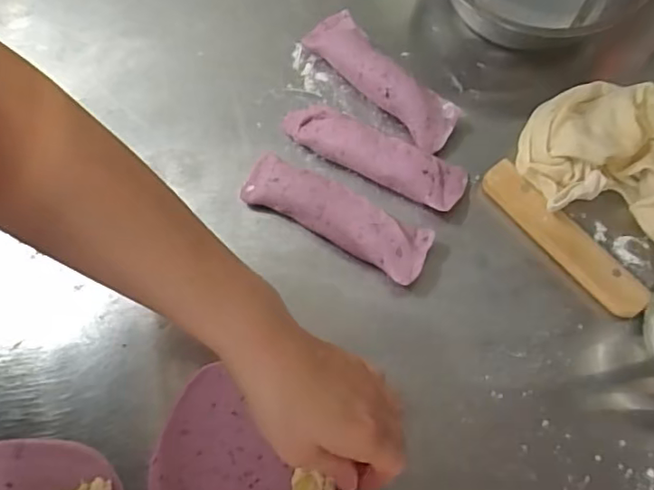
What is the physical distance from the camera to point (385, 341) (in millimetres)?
435

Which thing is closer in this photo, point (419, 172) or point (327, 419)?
point (327, 419)

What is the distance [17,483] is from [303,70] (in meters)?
0.390

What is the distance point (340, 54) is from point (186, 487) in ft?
1.187

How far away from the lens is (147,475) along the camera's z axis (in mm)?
396

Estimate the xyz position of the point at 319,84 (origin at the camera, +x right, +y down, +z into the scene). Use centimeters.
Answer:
(-0.6, -14.1, 51.6)

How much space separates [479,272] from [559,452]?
136 millimetres

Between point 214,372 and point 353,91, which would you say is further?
point 353,91

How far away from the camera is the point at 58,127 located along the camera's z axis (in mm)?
269

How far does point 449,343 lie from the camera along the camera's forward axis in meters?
0.434

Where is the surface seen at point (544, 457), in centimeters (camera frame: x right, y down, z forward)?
(14.7, 14.4, 40.2)

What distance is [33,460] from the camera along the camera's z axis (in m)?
0.397

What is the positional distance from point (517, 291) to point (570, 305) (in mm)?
39

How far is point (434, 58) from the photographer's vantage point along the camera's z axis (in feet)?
1.776

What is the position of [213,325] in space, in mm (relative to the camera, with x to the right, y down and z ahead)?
(-61, 43, 311)

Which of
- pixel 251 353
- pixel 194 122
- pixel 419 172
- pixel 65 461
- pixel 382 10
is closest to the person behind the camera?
pixel 251 353

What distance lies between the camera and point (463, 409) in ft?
1.360

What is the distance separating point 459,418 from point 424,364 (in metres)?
0.043

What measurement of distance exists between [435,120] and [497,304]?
15.5cm

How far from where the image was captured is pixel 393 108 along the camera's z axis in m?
0.487

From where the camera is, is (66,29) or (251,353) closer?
(251,353)

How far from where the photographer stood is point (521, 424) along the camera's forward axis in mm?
410

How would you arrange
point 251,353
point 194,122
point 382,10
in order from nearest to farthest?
point 251,353, point 194,122, point 382,10
